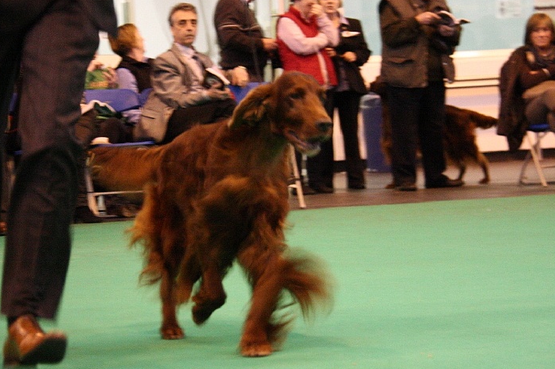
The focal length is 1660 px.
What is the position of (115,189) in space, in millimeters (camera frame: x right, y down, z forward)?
(-631, 20, 6483)

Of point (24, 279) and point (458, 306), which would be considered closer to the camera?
point (24, 279)

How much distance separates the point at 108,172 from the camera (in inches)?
254

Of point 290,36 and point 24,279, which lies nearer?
point 24,279

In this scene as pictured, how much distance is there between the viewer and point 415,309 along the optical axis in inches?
242

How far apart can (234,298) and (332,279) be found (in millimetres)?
1720

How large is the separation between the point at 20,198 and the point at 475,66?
56.4 ft

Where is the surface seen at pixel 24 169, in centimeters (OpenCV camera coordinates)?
(-68, -4, 445)

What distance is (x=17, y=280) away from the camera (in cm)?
440

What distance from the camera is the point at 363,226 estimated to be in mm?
10947

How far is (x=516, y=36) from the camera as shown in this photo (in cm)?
2204

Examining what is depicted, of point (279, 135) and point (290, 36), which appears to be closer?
point (279, 135)

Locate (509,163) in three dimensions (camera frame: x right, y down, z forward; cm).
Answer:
(296, -27, 2120)

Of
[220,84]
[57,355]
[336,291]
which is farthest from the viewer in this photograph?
[220,84]

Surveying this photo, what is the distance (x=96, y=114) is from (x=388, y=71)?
304cm

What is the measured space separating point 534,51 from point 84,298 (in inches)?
348

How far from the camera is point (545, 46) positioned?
15.2 metres

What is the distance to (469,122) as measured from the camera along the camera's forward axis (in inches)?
630

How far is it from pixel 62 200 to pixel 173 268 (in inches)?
58.7

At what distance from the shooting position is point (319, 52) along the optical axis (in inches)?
567

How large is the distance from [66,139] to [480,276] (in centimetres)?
324

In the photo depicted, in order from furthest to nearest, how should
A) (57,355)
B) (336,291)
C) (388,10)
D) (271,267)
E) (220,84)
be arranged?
(388,10), (220,84), (336,291), (271,267), (57,355)

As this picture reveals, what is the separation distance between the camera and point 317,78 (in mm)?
14006
